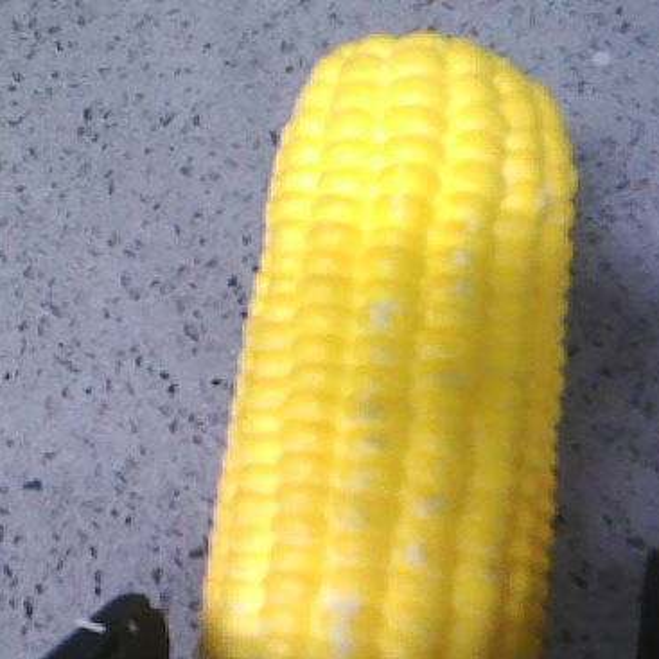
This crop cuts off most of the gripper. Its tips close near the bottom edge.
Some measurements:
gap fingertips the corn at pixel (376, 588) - 1.5 centimetres
